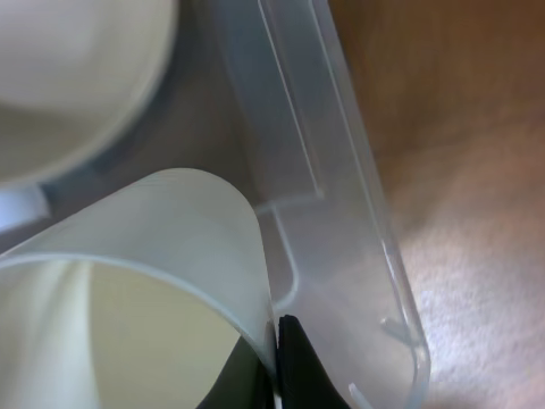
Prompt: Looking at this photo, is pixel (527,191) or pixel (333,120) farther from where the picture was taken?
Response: Pixel (527,191)

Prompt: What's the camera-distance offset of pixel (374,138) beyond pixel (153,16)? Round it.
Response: 3 inches

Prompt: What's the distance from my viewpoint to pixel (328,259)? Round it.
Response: 11 inches

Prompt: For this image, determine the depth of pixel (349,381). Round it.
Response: 12 inches

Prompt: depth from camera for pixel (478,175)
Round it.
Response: 13 inches

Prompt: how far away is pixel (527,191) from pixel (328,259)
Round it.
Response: 8 inches

